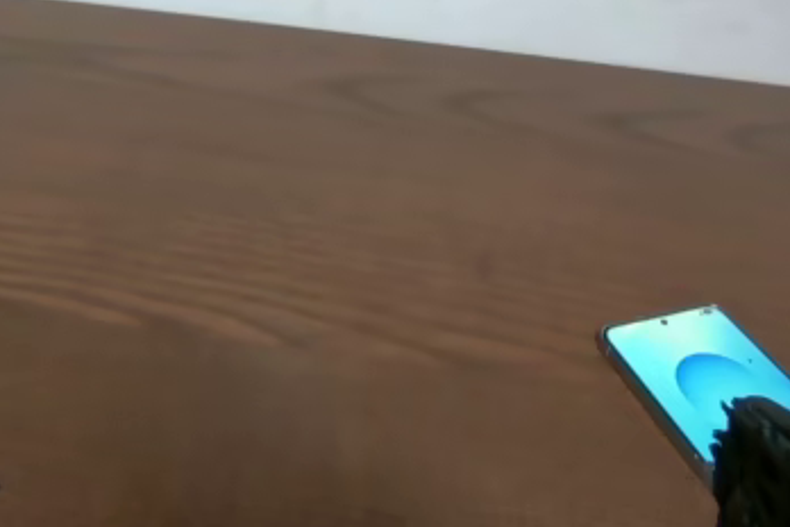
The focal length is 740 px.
What forward advance puts the fingertips level with the phone?
0.186 m
Please say if the phone is on the left or right of the tool.
Right
